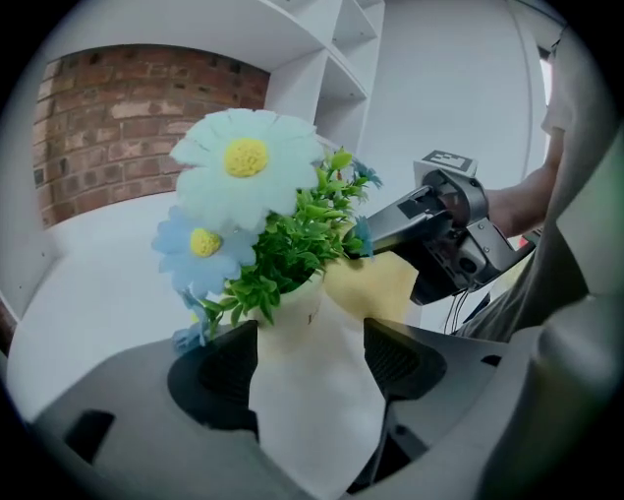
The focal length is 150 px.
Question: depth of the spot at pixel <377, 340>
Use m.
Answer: 0.071 meters

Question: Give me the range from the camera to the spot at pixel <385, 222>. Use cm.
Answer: 11.8 centimeters

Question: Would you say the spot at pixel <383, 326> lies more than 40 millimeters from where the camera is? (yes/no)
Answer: Yes

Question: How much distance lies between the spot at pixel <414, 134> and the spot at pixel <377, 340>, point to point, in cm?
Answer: 63.2 centimeters

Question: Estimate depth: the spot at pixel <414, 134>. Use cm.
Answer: 37.5 centimeters

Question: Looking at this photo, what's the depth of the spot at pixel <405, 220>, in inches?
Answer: 4.3 inches

